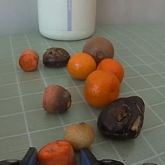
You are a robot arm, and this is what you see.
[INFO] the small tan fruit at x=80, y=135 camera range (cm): 17
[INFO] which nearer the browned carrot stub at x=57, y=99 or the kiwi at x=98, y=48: browned carrot stub
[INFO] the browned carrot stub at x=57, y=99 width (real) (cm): 3
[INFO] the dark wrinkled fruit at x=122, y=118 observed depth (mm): 178
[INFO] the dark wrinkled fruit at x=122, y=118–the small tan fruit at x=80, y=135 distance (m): 0.04
